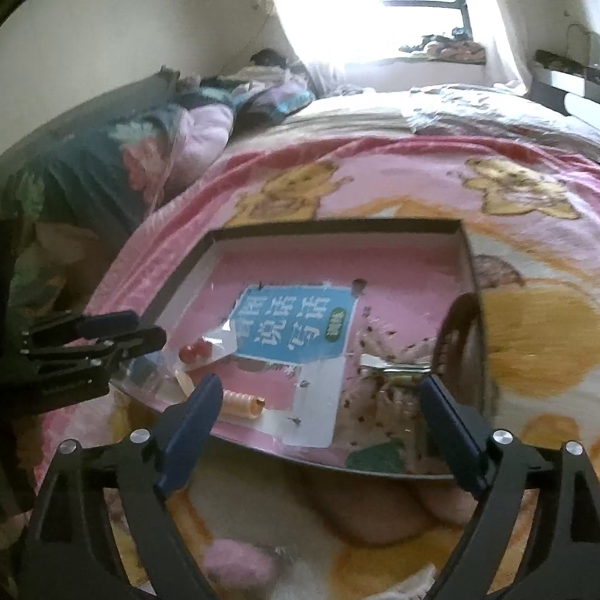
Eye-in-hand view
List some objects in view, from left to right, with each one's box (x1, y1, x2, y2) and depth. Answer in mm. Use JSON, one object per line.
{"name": "pink rectangular box", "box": [115, 219, 491, 478], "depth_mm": 255}
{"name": "red berry", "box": [178, 345, 197, 364], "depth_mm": 227}
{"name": "red berry", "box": [191, 338, 213, 360], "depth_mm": 227}
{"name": "blue and white card", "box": [230, 286, 357, 365], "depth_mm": 242}

